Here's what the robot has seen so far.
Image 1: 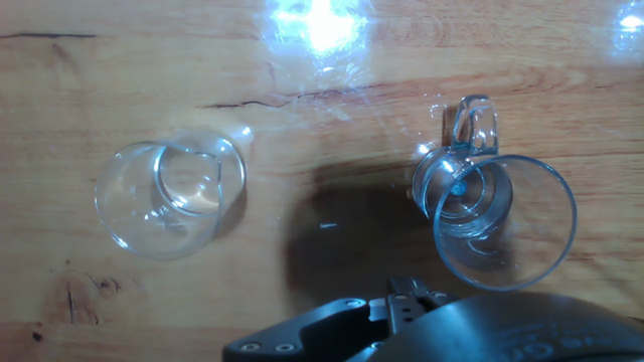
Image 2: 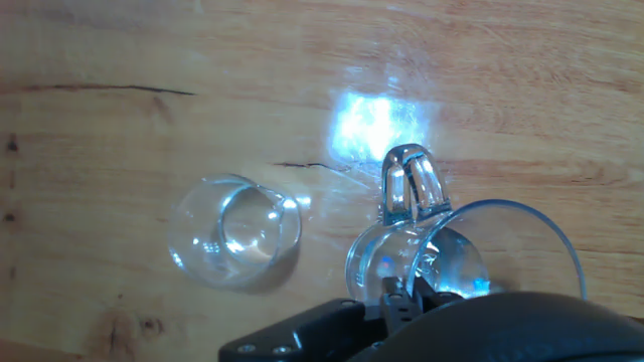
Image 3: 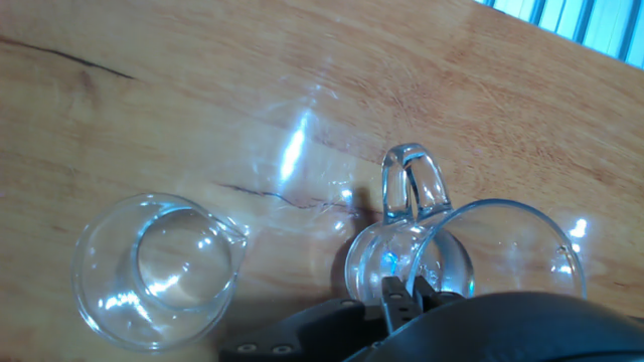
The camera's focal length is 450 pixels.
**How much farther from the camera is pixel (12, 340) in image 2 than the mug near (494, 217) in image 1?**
81 millimetres

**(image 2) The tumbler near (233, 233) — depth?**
~454 millimetres

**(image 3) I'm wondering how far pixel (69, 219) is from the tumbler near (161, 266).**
~76 millimetres

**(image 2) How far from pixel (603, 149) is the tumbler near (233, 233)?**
~357 millimetres

